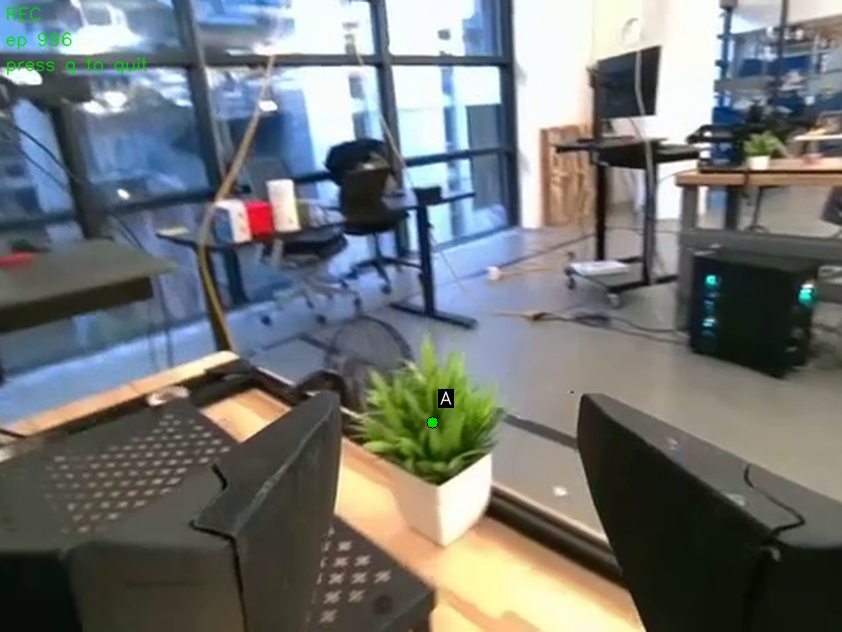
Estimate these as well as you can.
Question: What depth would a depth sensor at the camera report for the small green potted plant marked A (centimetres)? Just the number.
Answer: 45.0

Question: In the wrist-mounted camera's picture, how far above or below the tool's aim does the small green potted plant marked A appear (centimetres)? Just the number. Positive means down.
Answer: +18.1

